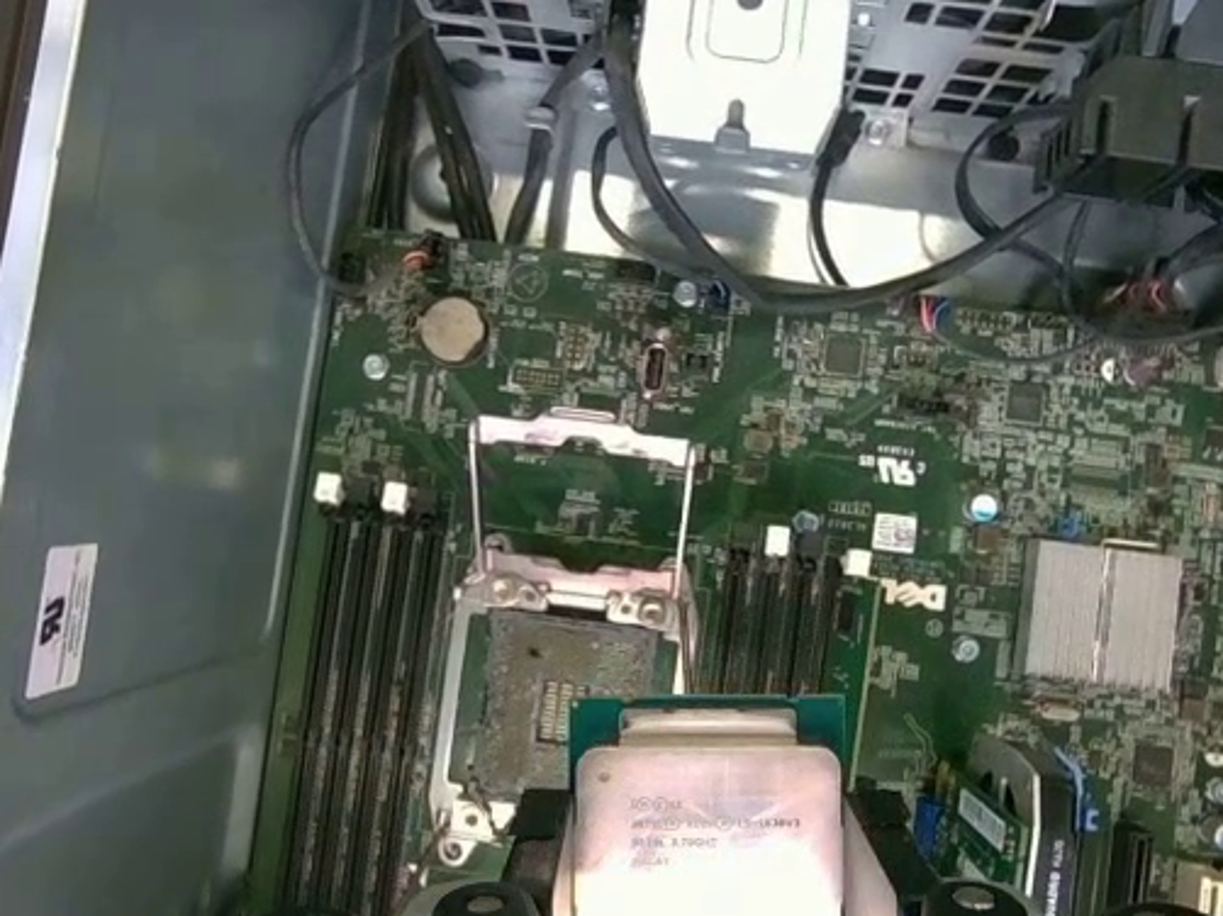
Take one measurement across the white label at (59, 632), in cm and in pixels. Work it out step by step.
True size ≈ 3.0 cm
Edges: (50, 694), (73, 547)
Size in pixels = sqrt((73 - 50)^2 + (694 - 547)^2) = 149 px
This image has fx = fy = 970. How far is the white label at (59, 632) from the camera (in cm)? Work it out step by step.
Depth = focal length * true size / size in pixels = 970 * 3.0 / 149 = 19.5 cm
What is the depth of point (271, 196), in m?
0.261
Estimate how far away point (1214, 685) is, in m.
0.295
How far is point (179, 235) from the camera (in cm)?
21.6
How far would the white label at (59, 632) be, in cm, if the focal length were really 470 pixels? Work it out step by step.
Depth = focal length * true size / size in pixels = 470 * 3.0 / 149 = 9.5 cm
